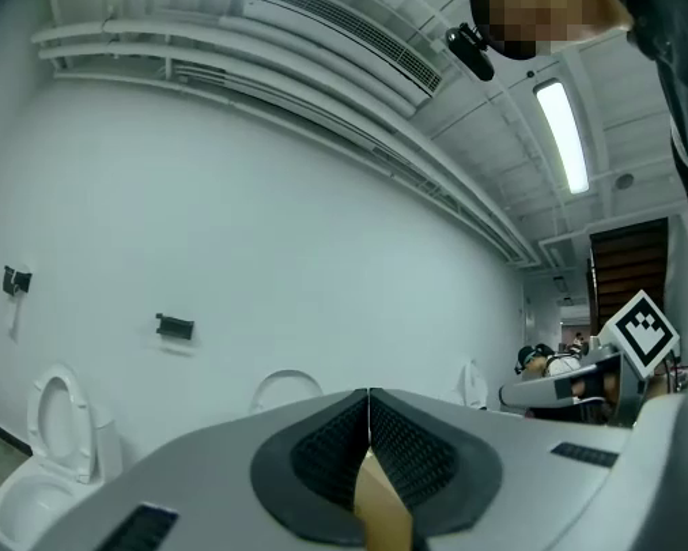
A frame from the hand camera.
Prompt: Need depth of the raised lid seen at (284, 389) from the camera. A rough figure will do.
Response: Approximately 34 inches

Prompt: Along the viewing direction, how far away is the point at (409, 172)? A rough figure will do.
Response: Approximately 71 inches

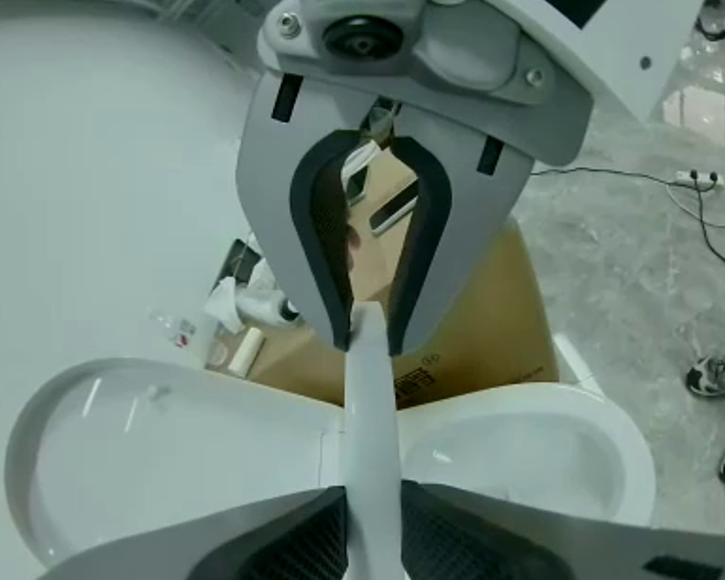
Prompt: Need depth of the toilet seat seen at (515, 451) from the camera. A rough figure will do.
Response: Approximately 19 inches

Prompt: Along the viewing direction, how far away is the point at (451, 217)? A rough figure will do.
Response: Approximately 4 inches

